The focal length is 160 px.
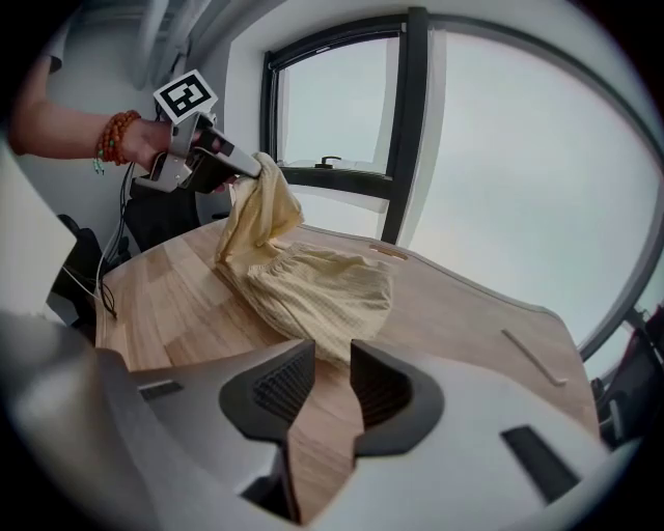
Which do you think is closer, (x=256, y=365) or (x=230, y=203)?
(x=256, y=365)

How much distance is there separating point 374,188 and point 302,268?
22.94 inches

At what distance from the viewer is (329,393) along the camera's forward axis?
143mm

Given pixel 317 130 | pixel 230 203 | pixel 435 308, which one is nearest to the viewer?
pixel 435 308

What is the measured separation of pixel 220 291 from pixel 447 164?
0.891m

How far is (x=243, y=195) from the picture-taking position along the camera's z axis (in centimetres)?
22.1

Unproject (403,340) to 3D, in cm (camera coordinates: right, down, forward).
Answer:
(10.7, 11.7, 20.8)

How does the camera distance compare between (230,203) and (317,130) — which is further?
(230,203)

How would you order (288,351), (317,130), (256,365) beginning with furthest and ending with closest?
(317,130) > (288,351) > (256,365)

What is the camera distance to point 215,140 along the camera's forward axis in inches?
5.73

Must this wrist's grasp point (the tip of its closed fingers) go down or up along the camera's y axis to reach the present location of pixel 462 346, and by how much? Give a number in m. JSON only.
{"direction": "down", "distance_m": 0.084}

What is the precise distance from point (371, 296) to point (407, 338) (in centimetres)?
8.7

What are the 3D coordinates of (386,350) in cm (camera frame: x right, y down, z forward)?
(3.3, 5.3, 8.4)

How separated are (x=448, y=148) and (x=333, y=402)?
864mm

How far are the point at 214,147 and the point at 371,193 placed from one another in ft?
2.206

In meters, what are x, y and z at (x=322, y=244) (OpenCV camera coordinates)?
(-0.028, -0.055, 0.460)

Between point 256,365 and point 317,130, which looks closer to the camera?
point 256,365

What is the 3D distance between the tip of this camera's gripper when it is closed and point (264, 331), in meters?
0.151

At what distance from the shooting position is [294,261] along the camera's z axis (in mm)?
305

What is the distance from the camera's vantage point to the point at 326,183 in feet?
2.656

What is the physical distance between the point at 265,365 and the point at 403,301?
0.892 feet

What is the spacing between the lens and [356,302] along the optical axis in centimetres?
22.3

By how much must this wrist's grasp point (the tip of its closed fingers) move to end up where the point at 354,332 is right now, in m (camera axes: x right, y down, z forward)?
(0.035, 0.032, 0.073)

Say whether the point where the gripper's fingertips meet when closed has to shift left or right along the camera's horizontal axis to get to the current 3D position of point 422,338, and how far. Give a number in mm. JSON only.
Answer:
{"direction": "right", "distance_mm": 149}

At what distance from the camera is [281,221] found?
28.7 cm

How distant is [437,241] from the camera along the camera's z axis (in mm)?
674

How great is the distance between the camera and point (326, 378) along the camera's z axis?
0.518ft
